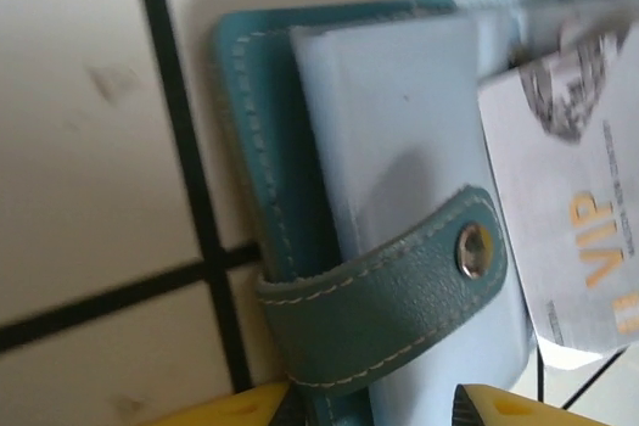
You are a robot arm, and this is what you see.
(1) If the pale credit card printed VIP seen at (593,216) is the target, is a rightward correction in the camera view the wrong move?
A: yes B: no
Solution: B
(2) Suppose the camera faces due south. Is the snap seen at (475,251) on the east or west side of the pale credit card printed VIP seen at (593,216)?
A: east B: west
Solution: A
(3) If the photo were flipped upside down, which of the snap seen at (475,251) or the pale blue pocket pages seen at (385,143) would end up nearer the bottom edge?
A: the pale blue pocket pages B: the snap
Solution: A
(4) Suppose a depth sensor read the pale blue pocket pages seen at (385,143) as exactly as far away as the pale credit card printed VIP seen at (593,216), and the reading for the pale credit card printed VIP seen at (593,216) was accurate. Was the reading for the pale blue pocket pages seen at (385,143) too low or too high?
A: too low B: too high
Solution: B
